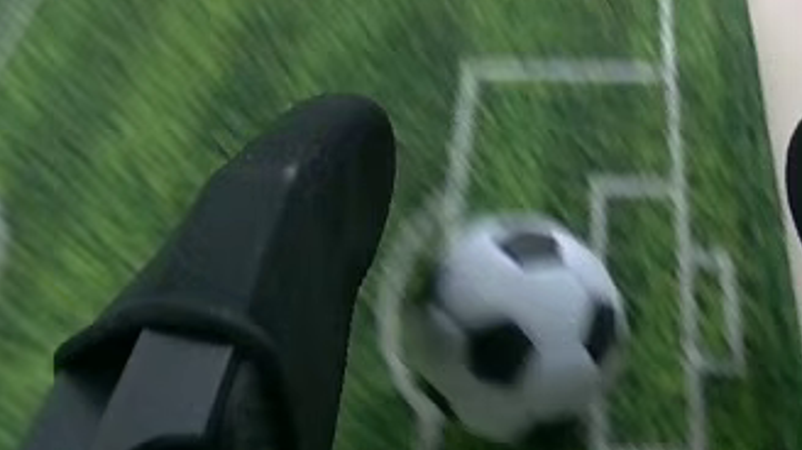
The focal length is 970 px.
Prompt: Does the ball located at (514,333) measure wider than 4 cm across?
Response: no

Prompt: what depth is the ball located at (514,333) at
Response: Approximately 9.9 cm.

